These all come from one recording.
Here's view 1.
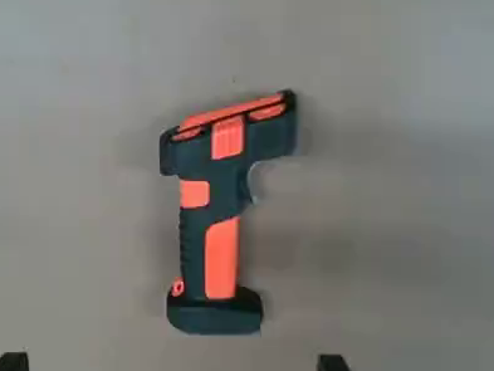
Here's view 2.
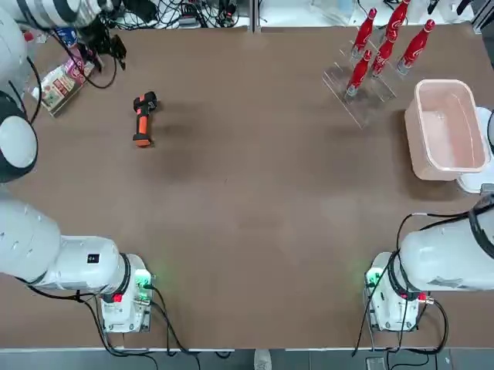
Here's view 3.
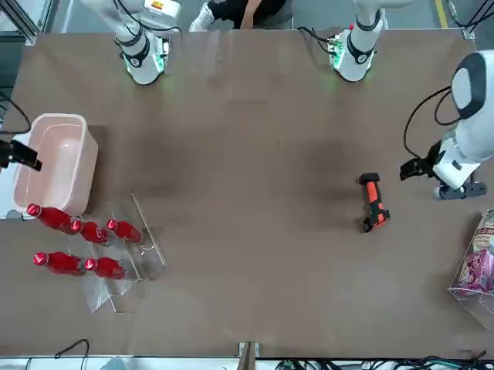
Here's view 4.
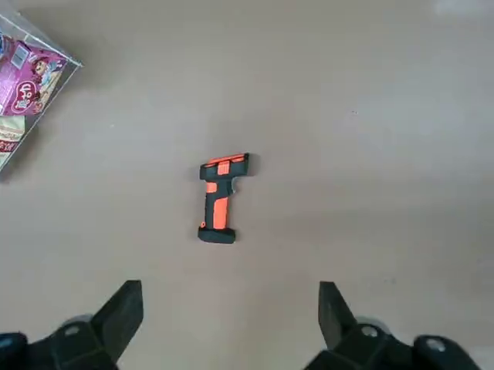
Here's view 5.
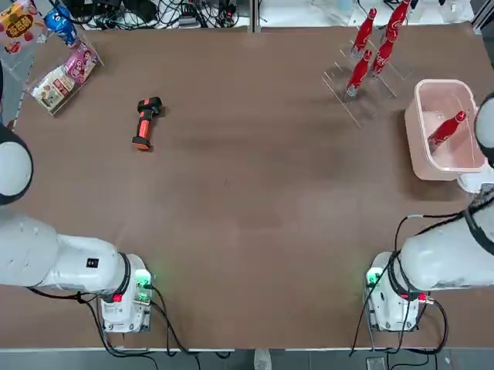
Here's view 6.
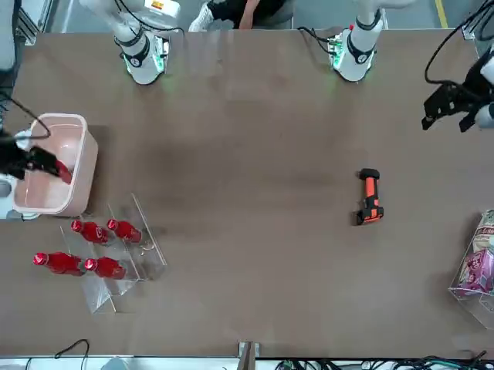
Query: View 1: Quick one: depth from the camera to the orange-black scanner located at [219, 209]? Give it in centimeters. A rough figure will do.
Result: 35
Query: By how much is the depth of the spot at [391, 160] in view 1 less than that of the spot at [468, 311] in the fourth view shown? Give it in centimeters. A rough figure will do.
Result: 29
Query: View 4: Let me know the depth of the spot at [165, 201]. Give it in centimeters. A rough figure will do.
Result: 65
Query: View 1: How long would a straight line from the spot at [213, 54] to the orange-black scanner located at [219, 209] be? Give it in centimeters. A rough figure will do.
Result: 12
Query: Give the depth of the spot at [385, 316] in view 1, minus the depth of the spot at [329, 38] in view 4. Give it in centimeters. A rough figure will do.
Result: -20
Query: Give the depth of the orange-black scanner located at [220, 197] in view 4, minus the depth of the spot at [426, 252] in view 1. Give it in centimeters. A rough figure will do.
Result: 21
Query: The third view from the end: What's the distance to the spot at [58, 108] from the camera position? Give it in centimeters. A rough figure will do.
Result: 63
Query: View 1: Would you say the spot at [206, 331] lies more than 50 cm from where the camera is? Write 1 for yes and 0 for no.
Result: 0
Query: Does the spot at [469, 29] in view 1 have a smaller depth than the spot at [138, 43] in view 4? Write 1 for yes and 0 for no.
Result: 1
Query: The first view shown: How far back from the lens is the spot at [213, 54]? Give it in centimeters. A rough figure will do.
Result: 37
